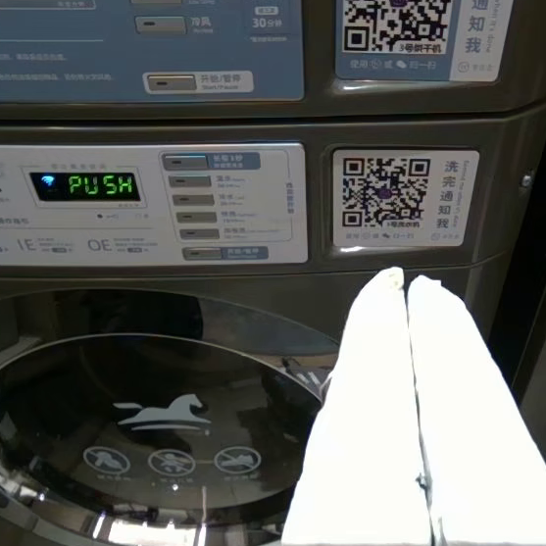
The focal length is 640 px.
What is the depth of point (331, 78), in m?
0.393
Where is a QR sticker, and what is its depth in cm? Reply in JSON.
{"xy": [396, 10], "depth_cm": 36.5}
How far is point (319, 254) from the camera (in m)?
0.501
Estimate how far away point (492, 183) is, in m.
0.465
